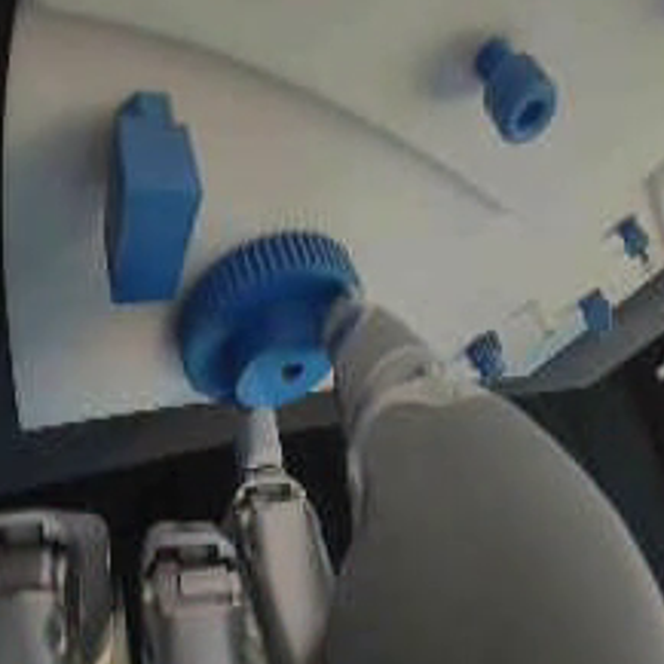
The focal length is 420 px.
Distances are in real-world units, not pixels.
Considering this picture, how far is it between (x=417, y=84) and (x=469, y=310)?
140mm

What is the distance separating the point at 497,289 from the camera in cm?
20.1

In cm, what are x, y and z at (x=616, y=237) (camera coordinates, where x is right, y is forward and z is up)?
(16.0, 20.6, 5.4)

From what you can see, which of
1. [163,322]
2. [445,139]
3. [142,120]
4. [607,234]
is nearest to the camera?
[142,120]

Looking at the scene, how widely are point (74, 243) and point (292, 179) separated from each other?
53 mm

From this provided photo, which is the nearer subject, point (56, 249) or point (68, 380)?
point (56, 249)

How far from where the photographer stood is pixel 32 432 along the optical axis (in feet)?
0.423

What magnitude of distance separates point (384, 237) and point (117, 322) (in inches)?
3.27

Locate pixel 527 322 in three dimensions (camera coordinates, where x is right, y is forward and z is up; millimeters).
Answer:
(130, 260, 10)

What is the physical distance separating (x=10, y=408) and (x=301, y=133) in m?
0.115

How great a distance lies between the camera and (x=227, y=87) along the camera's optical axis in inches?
3.09

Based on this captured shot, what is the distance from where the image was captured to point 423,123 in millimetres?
90

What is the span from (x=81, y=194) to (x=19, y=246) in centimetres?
1.8

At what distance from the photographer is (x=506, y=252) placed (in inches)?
6.88

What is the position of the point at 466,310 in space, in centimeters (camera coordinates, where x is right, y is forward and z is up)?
(6.9, 20.8, 1.1)

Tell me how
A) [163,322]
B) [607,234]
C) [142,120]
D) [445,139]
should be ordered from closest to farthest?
1. [142,120]
2. [445,139]
3. [163,322]
4. [607,234]

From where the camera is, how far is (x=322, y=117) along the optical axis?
0.093 metres

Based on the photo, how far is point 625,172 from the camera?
0.153 meters

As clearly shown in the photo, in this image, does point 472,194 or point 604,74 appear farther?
point 472,194

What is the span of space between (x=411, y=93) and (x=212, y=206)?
50 millimetres

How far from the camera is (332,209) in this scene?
11.6 centimetres

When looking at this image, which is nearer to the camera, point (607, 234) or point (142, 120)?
point (142, 120)

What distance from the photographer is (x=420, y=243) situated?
0.476ft
